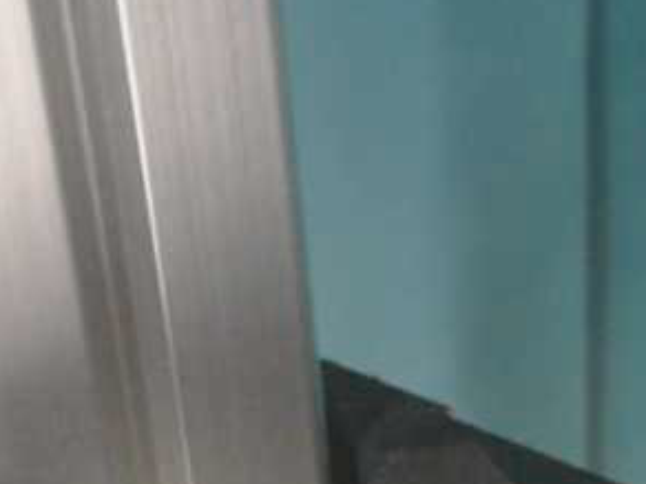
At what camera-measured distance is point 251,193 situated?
11.6cm

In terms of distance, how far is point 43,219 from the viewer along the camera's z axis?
11.2cm

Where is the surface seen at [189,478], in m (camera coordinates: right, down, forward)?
(-0.011, 0.020, 0.122)

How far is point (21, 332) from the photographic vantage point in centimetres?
11.5

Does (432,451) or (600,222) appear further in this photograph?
(600,222)

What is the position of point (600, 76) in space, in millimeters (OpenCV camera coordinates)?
(73, -44, 396)

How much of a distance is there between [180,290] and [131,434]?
0.047ft

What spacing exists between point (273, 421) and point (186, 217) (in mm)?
19

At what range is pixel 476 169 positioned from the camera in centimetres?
40.0

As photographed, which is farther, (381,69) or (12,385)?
(381,69)

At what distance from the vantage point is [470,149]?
39.8 centimetres

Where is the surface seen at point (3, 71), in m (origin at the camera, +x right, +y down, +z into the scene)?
(-0.024, -0.013, 0.109)

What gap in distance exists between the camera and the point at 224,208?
0.116 meters

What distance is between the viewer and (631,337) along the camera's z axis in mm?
421

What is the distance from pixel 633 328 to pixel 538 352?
0.027 metres

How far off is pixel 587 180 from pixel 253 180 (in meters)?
0.300

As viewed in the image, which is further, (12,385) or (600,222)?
(600,222)

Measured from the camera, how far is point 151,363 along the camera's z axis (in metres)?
0.120

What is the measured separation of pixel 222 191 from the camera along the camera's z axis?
115mm

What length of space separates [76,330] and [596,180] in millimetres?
306
